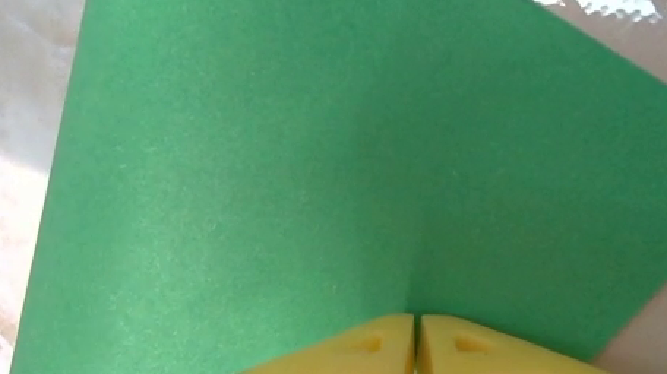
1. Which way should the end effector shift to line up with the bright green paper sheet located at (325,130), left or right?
Left
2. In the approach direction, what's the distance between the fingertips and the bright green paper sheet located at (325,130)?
0.3 inches
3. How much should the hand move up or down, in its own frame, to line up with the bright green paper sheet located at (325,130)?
1.4 inches up
